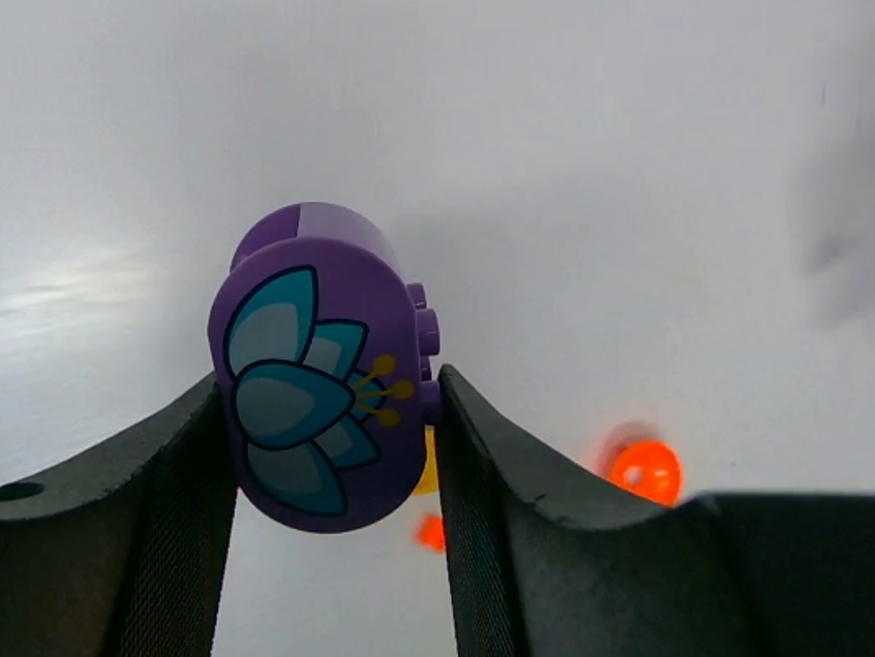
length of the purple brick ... 3 inches
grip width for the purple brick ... 2 inches
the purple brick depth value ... 5 inches
